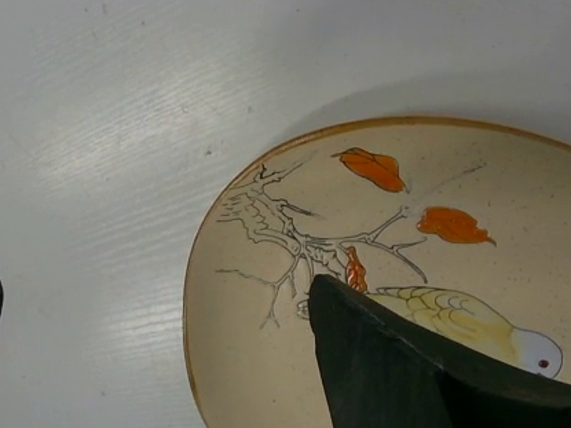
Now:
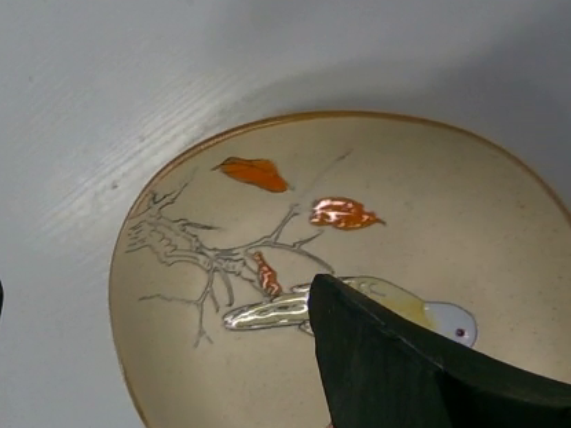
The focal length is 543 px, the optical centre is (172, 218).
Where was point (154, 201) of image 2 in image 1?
[261, 176]
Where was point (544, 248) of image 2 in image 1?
out of view
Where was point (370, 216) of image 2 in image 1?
[481, 234]
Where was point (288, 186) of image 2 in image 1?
[404, 187]
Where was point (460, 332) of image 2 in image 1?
[543, 363]
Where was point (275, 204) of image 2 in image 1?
[385, 203]
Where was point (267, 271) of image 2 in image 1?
[356, 268]
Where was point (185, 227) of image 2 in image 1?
[282, 208]
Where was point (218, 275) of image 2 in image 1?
[303, 262]
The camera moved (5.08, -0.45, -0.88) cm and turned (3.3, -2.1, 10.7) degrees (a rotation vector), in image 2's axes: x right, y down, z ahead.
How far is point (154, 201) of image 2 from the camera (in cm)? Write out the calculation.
Same point in image 1: (261, 176)
Lens distortion: small
Without the rotation = (261, 176) rotated by (-3.3, 2.1, -10.7) degrees = (275, 189)
Disparity in x = 275 - 154 = 121 px
Pixels from centre = 275 - 172 = 103 px
Depth = (focal length * move right - pixels from centre * move ahead) / disparity = (543 * 5.08 - 103 * (-0.88)) / 121 = (2758.44 - (-90.64)) / 121 = 2849.08 / 121 = 23.5 cm
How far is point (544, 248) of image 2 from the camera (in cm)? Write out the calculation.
Same point in image 1: out of view, so can't triangulate
Depth: about 19.4 cm
